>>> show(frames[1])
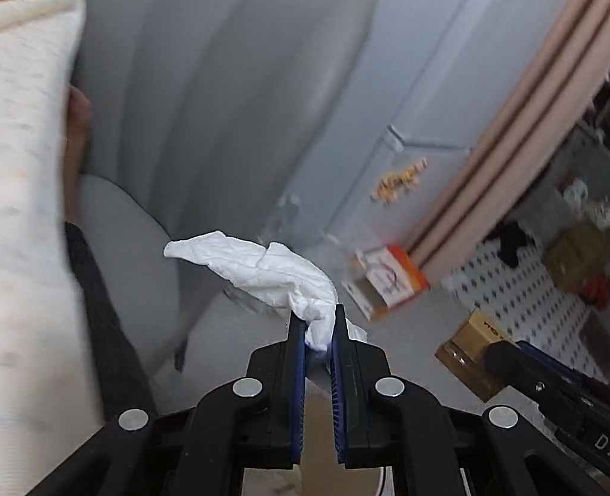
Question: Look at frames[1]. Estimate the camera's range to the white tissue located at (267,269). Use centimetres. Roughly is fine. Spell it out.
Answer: thirteen centimetres

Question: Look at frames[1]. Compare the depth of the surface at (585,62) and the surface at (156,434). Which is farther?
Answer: the surface at (585,62)

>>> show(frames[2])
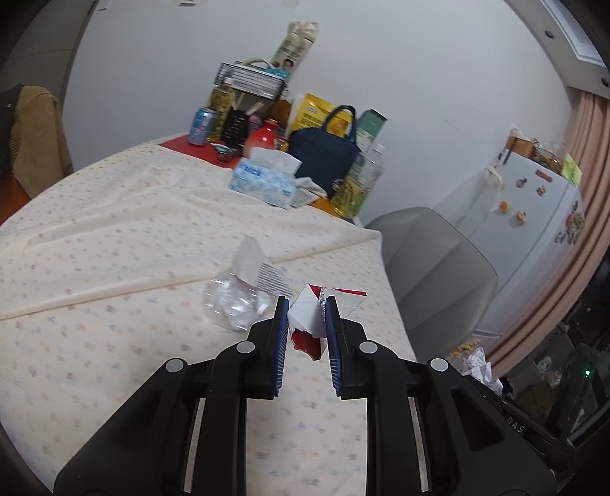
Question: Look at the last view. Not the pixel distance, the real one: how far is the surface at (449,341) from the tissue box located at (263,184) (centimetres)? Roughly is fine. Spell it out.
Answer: fifty-nine centimetres

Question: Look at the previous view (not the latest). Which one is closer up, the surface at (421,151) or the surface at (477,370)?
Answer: the surface at (477,370)

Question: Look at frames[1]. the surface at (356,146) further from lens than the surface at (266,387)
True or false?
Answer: true

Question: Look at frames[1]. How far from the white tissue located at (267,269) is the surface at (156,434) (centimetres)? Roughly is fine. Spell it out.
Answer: eight centimetres

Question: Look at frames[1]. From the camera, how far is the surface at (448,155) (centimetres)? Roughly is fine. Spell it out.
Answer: one hundred five centimetres

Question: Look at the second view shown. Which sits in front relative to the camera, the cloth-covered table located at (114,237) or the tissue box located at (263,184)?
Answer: the cloth-covered table

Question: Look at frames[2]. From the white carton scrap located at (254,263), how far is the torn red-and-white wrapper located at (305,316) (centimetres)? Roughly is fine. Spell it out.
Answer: thirteen centimetres

